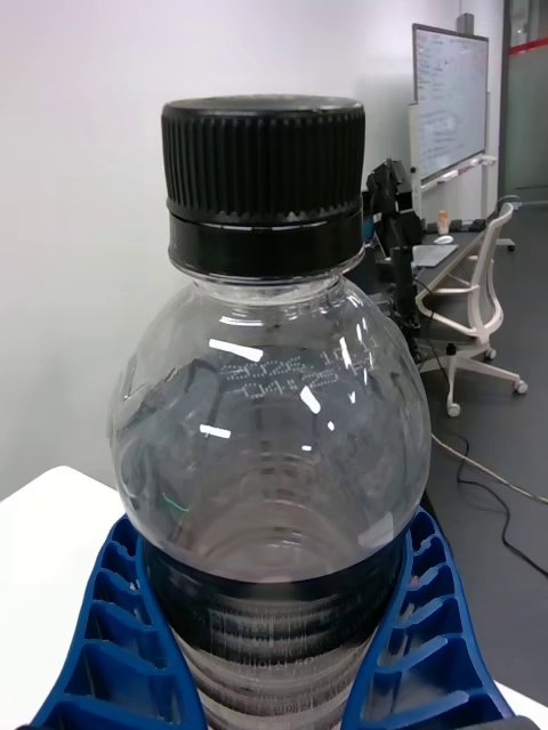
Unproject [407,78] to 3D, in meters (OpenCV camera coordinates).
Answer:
(1.020, -2.156, 3.286)

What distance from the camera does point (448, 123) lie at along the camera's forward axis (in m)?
3.323

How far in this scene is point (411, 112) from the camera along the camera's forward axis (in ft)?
9.294

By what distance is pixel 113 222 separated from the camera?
1.585m

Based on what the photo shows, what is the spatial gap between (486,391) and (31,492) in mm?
2209

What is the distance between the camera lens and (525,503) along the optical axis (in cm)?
167.2

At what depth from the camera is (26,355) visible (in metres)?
1.411

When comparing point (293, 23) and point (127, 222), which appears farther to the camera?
point (293, 23)

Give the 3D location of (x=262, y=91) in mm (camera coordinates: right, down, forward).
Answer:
(-35, -1297, 2079)

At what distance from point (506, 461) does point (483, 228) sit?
55.11 inches

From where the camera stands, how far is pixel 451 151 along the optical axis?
3.453 meters

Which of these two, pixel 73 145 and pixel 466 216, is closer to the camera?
pixel 73 145

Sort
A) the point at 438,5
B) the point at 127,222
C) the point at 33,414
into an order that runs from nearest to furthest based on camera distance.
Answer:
the point at 33,414 < the point at 127,222 < the point at 438,5

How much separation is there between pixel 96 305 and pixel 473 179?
3984 millimetres

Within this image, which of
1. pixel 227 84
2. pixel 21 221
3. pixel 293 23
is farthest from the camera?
pixel 293 23

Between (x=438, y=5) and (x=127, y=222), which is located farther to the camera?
(x=438, y=5)

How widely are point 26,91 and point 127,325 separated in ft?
2.565

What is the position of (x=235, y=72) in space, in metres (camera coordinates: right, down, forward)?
(-0.147, -1.294, 1.936)

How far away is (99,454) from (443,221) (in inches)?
87.13

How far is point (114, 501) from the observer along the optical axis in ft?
2.754

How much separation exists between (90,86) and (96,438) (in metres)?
1.206

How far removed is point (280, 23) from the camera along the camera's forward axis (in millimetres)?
2120

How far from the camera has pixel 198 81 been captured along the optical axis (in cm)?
178.2
